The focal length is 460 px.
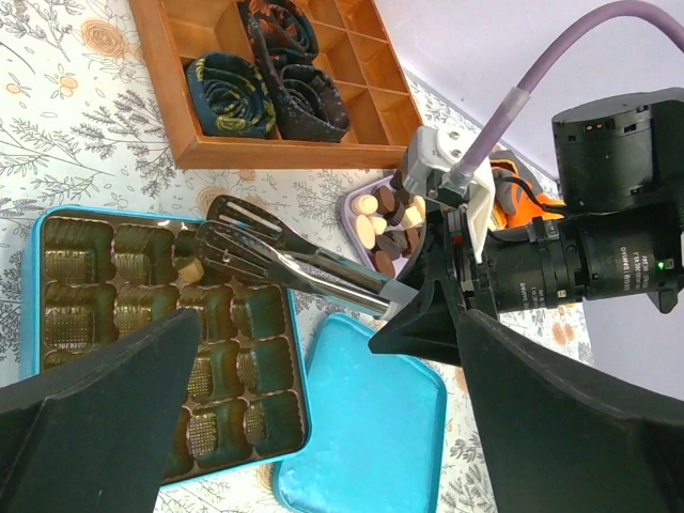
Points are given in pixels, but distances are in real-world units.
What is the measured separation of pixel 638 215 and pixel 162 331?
27.0 cm

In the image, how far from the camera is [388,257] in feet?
1.736

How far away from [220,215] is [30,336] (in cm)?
13.7

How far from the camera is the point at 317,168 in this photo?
532 mm

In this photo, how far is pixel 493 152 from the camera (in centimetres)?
83.0

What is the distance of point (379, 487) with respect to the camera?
432mm

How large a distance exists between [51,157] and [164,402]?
1.025 ft

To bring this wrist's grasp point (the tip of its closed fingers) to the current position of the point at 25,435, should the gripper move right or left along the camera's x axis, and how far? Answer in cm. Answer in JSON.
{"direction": "left", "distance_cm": 4.2}

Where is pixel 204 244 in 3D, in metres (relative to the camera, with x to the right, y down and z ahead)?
(-0.103, -0.009, 0.342)

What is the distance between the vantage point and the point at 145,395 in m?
0.107

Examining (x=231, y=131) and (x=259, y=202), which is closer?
(x=231, y=131)

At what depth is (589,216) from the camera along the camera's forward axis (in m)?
0.281

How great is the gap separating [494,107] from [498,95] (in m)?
0.029

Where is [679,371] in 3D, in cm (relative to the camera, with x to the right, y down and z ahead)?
(56.8, 19.3, 77.2)

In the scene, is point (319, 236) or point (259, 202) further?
point (319, 236)

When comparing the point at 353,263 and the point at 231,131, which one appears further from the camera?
the point at 231,131

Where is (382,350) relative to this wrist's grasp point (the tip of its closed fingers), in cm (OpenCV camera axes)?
(3.5, 5.2, 20.8)

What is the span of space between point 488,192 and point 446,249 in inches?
1.80

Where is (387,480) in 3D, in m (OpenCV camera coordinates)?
(0.044, 0.216, 0.440)

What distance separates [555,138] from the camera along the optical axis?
0.274 metres

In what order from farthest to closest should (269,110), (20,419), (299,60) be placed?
(299,60) → (269,110) → (20,419)

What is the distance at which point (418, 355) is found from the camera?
1.137 feet

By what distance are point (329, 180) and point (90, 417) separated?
47.3 cm

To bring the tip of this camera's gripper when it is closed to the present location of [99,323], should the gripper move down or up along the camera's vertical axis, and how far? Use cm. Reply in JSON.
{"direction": "down", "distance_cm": 2.7}

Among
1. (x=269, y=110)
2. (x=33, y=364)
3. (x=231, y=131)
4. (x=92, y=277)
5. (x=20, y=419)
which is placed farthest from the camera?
(x=269, y=110)

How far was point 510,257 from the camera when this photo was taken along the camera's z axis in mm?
290

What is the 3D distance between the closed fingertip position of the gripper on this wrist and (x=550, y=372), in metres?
0.073
